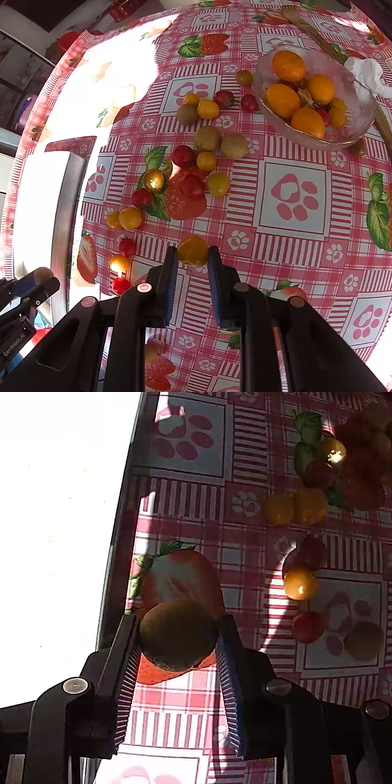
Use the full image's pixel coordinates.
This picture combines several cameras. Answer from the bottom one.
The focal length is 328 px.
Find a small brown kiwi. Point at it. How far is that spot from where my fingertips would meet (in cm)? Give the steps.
Where the fingertips would meet: pixel (177, 625), depth ≈ 13.1 cm
Small brown kiwi: pixel (178, 632), depth ≈ 11.0 cm
Forward = object depth − fingertip depth = 11.0 − 13.1 = -2.1 cm
Right of the fingertips ≈ 0.0 cm
Down from the fingertips ≈ -0.3 cm
Straight-line distance = √(forward² + right² + down²) = √((-2.1)² + 0.0² + (-0.3)²) = 2.1 cm
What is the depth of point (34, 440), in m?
0.207
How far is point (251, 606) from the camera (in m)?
0.198
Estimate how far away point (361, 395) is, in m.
0.244
